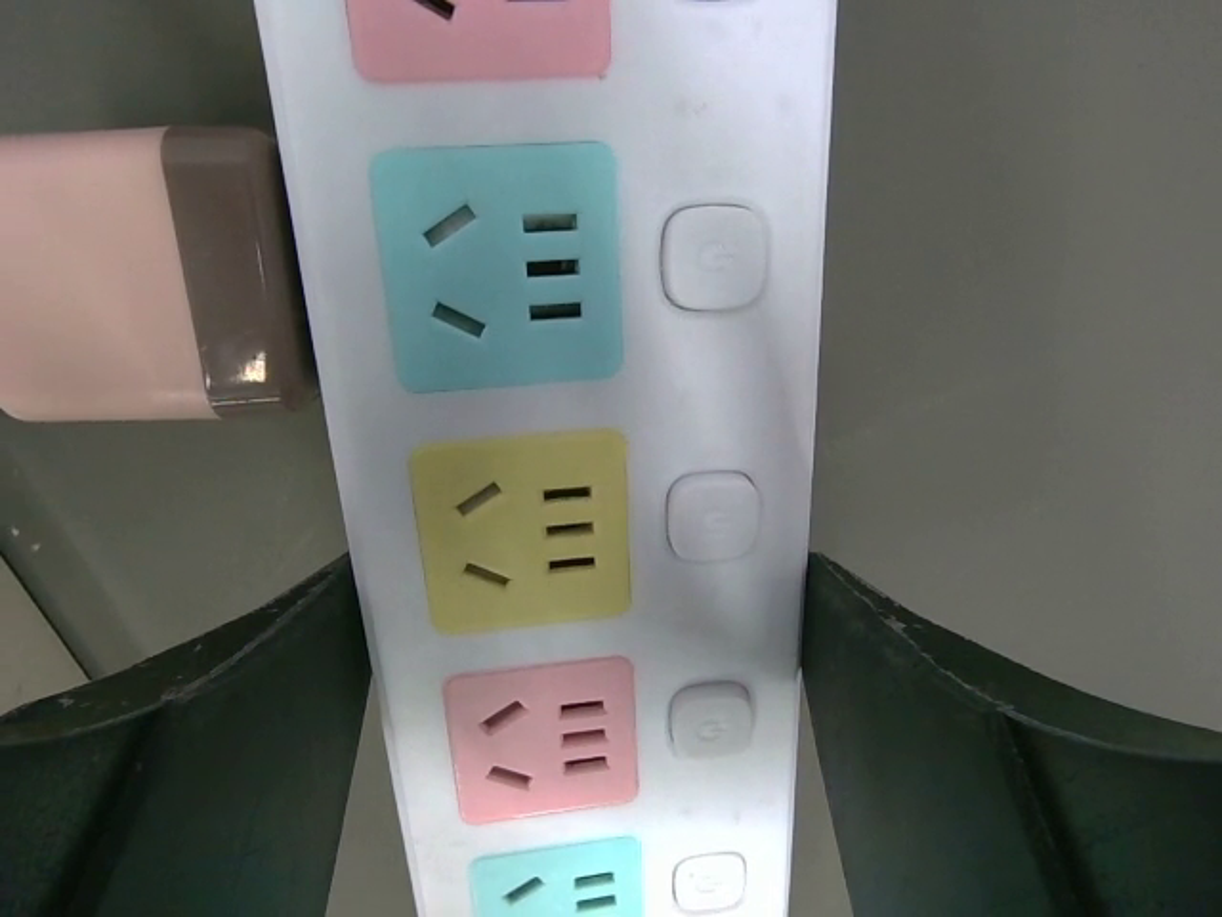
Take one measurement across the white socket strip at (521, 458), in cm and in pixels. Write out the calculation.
Real size ≈ 7.7 cm
Endpoints: (335, 458), (812, 458)
Apparent size = 812 - 335 = 477 px
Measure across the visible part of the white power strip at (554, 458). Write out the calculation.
Real size ≈ 7.7 cm
Endpoints: (337, 458), (812, 458)
Apparent size = 812 - 337 = 475 px
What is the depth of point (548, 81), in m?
0.102
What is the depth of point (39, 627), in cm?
16.8
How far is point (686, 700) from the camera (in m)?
0.135
